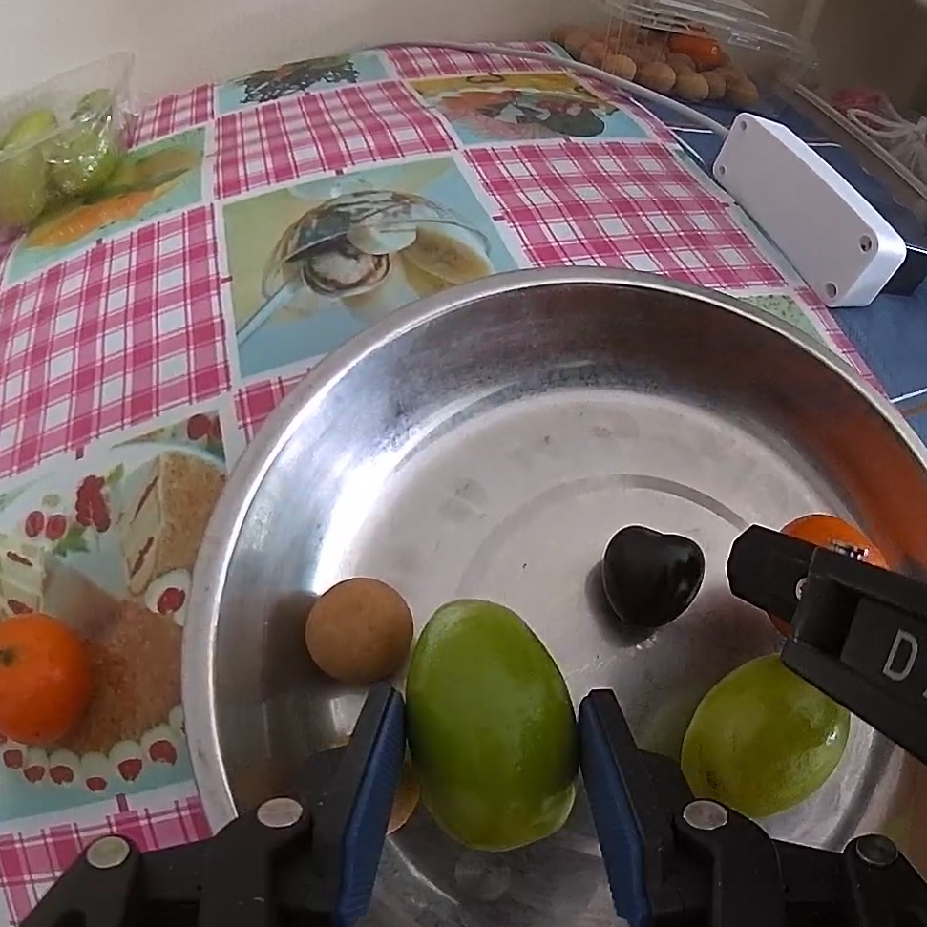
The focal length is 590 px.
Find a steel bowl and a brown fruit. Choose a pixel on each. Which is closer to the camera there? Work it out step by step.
Steel bowl: pixel (666, 335), depth ≈ 18.0 cm
Brown fruit: pixel (358, 628), depth ≈ 13.6 cm
Compare the depths: 13.6 < 18.0
Closer to the camera: brown fruit
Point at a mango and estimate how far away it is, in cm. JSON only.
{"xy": [490, 736], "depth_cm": 11.0}
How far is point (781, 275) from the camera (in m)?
0.233
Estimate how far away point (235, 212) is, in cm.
21.8
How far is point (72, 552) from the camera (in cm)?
15.6
